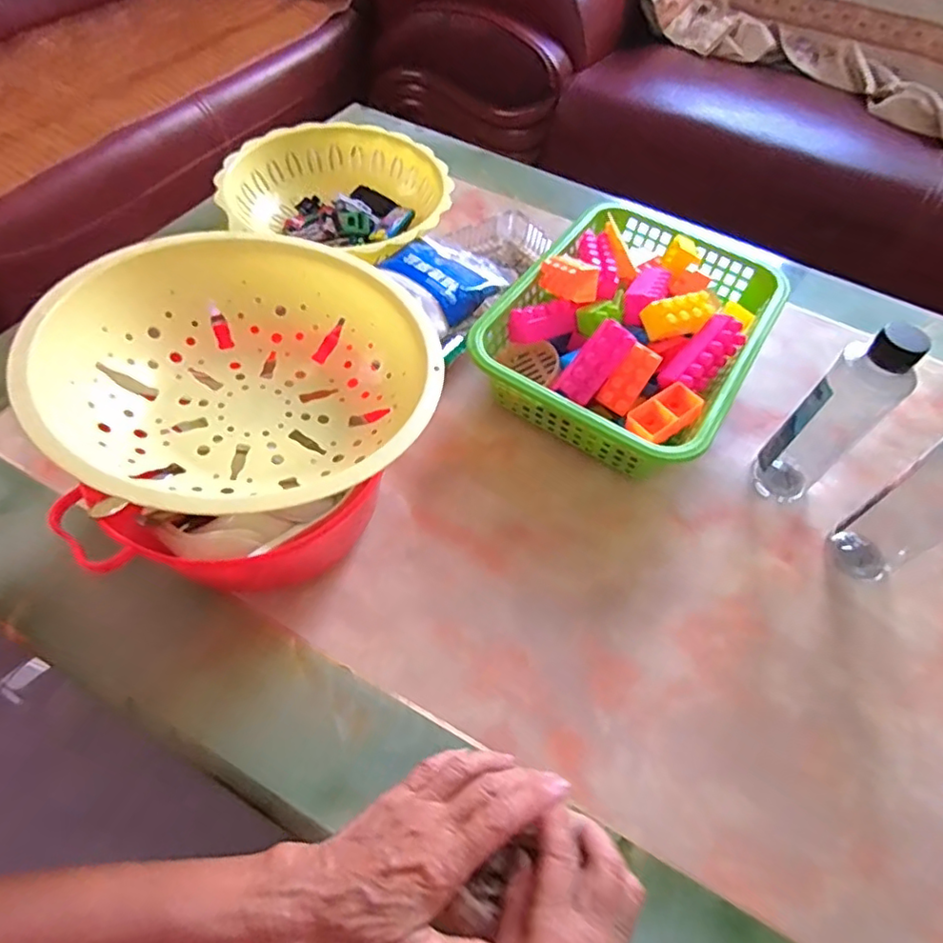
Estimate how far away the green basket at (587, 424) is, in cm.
57.5
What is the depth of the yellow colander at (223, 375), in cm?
41.0
